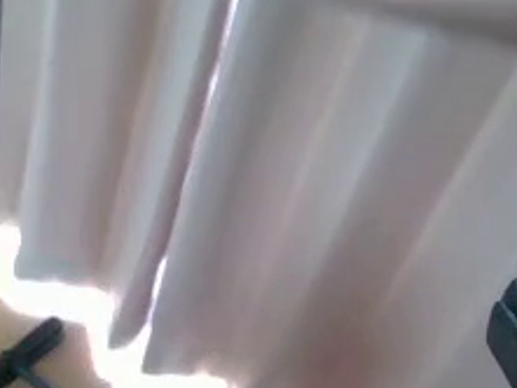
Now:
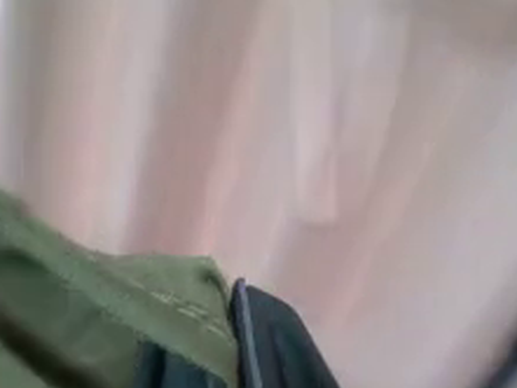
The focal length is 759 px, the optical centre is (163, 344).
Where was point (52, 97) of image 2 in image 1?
[286, 84]
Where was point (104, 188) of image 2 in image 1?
[318, 186]
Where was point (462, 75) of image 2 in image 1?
out of view
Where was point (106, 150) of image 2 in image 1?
[331, 147]
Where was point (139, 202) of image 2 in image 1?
[353, 206]
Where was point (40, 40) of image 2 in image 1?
[289, 23]
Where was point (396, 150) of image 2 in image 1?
out of view
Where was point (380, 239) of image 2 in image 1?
out of view
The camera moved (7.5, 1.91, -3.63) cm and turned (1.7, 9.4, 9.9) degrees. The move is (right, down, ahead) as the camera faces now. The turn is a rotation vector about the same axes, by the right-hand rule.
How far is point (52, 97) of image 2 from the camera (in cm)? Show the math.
Same point in image 1: (286, 84)
Lens distortion: small
With the camera's turn undone = (286, 84) rotated by (-1.7, -9.4, -9.9) degrees = (117, 105)
Disparity in x = 117 − 52 = 65 px
Pixels from centre = 117 − 163 = -46 px
Depth = (focal length × move right − pixels from centre × move ahead) ÷ disparity = (759 × 7.5 − (-46) × (-3.63)) ÷ 65 = (5692.5 − 166.98) ÷ 65 = 5525.52 ÷ 65 = 85.0 cm
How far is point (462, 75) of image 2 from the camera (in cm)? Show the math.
Same point in image 1: out of view, so can't triangulate
Depth by eye ≈ 68.4 cm
